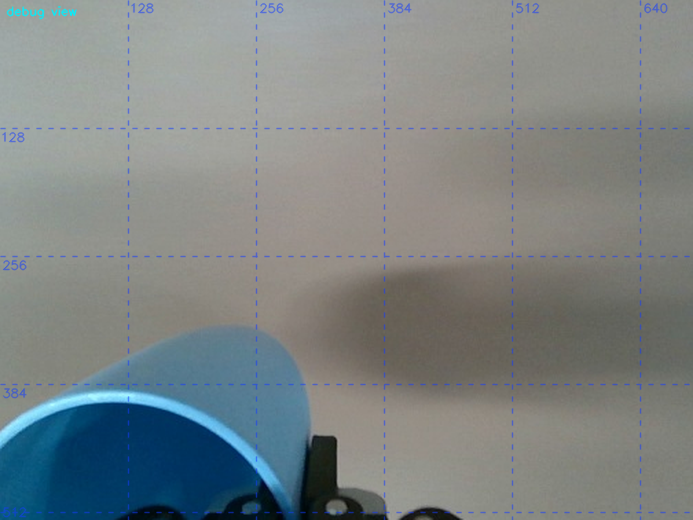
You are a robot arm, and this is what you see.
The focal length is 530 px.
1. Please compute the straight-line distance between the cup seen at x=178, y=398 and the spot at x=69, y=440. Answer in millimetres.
54 mm
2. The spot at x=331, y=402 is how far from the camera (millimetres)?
303 mm
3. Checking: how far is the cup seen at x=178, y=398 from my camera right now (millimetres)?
119 mm
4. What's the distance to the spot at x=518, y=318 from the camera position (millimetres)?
263 mm
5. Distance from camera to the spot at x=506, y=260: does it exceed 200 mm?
yes
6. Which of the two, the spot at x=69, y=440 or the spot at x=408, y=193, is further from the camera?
the spot at x=408, y=193
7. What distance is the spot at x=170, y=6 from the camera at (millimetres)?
249 mm
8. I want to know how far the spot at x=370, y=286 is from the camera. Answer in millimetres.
274 mm
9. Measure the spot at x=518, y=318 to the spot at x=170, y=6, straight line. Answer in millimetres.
224 mm
